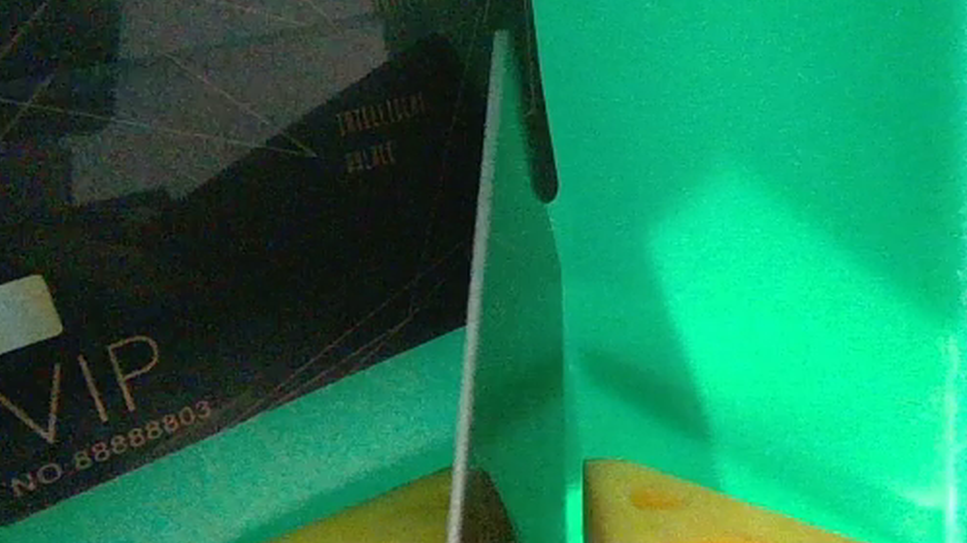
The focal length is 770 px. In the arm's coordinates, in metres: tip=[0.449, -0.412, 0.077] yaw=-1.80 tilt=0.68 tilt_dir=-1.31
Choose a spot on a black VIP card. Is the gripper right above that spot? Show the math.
Black VIP card: pixel (197, 225)
Spot straight below the gripper: (386, 387)
Error right in the picture: about -0.029 m
Error up in the picture: about 0.031 m
Picture right, in the arm's axes = (cos(yaw), sin(yaw)) = (cos(-1.80), sin(-1.80)) = (-0.227, -0.974)
Picture up, in the arm's axes = (-sin(yaw), cos(yaw)) = (0.974, -0.227)
Move = error right * picture right + error up * picture up = -0.029 * (-0.227, -0.974) + 0.031 * (0.974, -0.227) = (0.037, 0.021) m
Goal = tip + move = (0.449, -0.412) + (0.037, 0.021) = (0.486, -0.391) m
Length of the move = sqrt(0.037^2 + 0.021^2) = 0.043 m
Lined up (within 0.02 m)? 0.043 >= 0.02, so no
